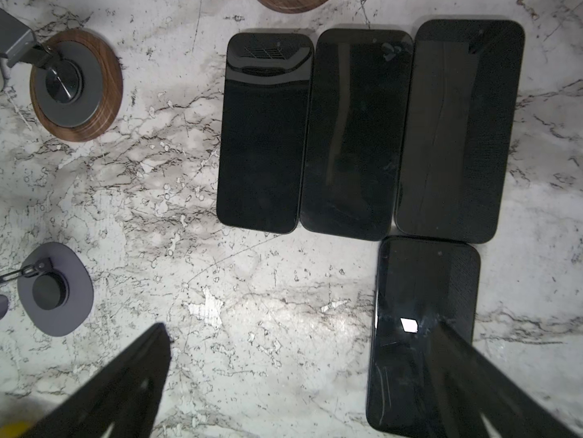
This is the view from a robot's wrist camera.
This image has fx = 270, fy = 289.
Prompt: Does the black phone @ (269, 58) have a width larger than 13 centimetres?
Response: No

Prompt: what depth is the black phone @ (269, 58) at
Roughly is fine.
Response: The distance between the lens and the black phone @ (269, 58) is 22 centimetres.

